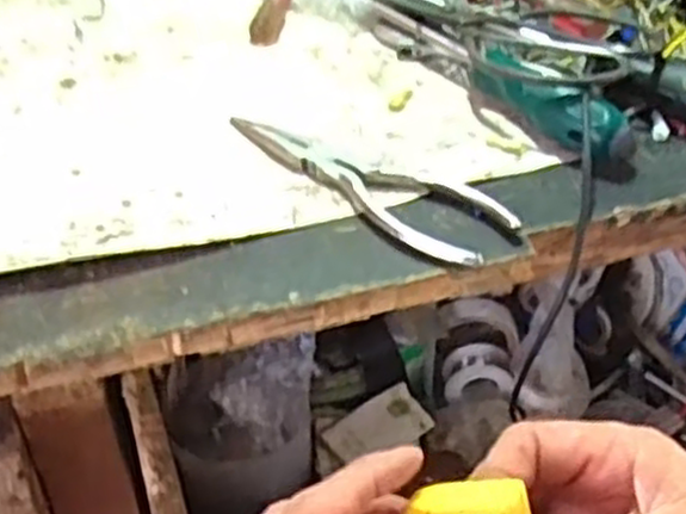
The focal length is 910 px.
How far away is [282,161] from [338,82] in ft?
0.279

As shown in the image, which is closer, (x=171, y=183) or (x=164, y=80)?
(x=171, y=183)

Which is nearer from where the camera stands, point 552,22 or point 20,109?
point 20,109

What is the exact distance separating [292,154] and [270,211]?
0.135ft

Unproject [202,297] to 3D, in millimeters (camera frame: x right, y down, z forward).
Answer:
(-56, 16, 370)

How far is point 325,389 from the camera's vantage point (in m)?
0.529

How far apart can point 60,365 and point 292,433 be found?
0.174 metres

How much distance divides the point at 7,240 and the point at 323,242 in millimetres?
132

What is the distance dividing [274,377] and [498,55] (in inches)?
8.30

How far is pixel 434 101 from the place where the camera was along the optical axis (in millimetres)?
492

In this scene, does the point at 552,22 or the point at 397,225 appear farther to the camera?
the point at 552,22

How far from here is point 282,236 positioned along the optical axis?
40.0 cm

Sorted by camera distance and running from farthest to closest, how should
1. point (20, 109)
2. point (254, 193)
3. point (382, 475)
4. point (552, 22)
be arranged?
point (552, 22), point (20, 109), point (254, 193), point (382, 475)

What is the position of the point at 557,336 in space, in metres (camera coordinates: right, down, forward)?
(0.127, 0.047, 0.531)

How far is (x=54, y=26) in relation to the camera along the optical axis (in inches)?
21.27

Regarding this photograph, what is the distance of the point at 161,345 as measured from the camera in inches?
14.21

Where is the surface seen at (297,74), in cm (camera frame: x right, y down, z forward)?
(-2.5, -10.1, 50.7)

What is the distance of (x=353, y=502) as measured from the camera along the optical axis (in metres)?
0.295

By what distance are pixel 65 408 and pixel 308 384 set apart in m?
0.129

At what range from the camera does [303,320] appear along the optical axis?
376 mm

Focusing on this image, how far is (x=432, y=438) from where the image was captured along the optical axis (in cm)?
53.7

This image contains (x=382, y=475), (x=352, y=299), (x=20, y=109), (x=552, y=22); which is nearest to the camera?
(x=382, y=475)

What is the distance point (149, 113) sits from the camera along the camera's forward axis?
475 mm
